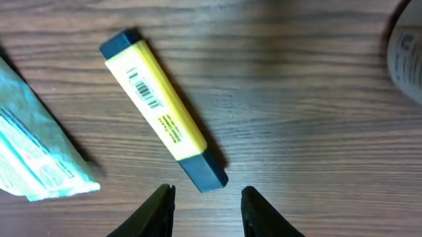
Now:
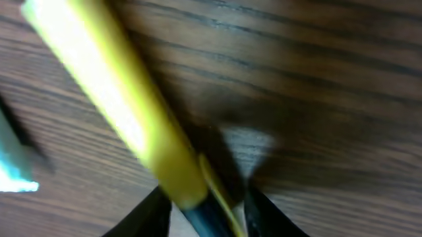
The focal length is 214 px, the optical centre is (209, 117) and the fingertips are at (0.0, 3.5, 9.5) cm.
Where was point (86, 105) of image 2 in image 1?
[123, 122]
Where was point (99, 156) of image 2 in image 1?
[136, 154]
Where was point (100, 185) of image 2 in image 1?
[140, 176]
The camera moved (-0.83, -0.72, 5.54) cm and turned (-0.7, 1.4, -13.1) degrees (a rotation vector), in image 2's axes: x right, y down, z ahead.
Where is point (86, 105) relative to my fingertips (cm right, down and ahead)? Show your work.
In image 1: (123, 122)
Lens distortion: small
Without the rotation = (123, 122) rotated by (0.7, -1.4, 13.1) degrees = (118, 99)
Disparity in x = 118 - 86 = 32 px
Pixels from centre = 118 - 209 = -91 px
Depth = (focal length · move right - pixels from centre · move ahead) / disparity = (214 · (-0.83) - (-91) · 5.54) / 32 = (-177.62 - (-504.14)) / 32 = 326.52 / 32 = 10.2 cm
Right of the camera = (x - centre x) · depth / focal length = (86 - 209) · 10.2 / 214 = -5.9 cm
Down from the camera = (y - centre y) · depth / focal length = (105 - 117) · 10.2 / 214 = -0.6 cm
Offset = (right, down, depth) - fingertips = (-5.9, -0.6, 10.2) - (0.0, 3.5, 9.5) = (-5.9, -4.1, 0.7) cm
Is that point where the fingertips would close? no
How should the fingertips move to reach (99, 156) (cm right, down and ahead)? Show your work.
In image 1: (136, 154)
Lens distortion: small
Without the rotation = (136, 154) rotated by (0.7, -1.4, 13.1) degrees = (124, 133)
Disparity in x = 124 - 99 = 25 px
Pixels from centre = 124 - 209 = -85 px
Depth = (focal length · move right - pixels from centre · move ahead) / disparity = (214 · (-0.83) - (-85) · 5.54) / 25 = (-177.62 - (-470.9)) / 25 = 293.28 / 25 = 11.7 cm
Right of the camera = (x - centre x) · depth / focal length = (99 - 209) · 11.7 / 214 = -6.0 cm
Down from the camera = (y - centre y) · depth / focal length = (156 - 117) · 11.7 / 214 = 2.1 cm
Offset = (right, down, depth) - fingertips = (-6.0, 2.1, 11.7) - (0.0, 3.5, 9.5) = (-6.0, -1.4, 2.2) cm
Is that point where the fingertips would close? no
